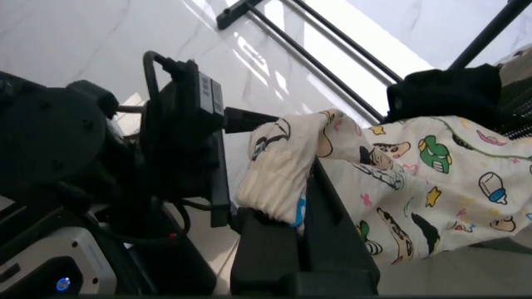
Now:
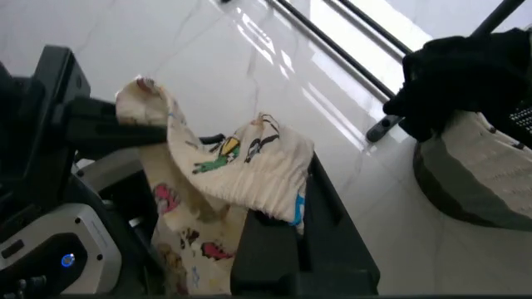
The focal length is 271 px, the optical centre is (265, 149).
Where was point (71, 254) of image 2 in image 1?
[67, 278]
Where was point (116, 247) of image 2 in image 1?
[112, 270]
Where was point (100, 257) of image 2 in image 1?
[95, 280]
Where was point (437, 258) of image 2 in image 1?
[429, 279]
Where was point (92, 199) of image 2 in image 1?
[89, 222]
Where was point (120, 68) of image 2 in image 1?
[120, 90]
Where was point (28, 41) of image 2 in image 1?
[31, 63]
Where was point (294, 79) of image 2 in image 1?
[288, 101]
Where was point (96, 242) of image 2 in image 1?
[92, 265]
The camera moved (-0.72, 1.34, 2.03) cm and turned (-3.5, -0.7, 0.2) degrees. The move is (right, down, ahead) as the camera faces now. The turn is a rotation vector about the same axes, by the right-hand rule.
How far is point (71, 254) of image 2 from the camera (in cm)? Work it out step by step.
In image 1: (67, 278)
Lens distortion: too large to triangulate
Depth by eye ≈ 34.2 cm
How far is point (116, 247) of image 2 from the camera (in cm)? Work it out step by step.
In image 1: (112, 270)
Lens distortion: small
With the camera's turn undone = (112, 270) rotated by (3.5, 0.7, -0.2) degrees = (120, 250)
Shift in x = 120 - 116 = 4 px, too small to triangulate
Depth by eye ≈ 35.3 cm
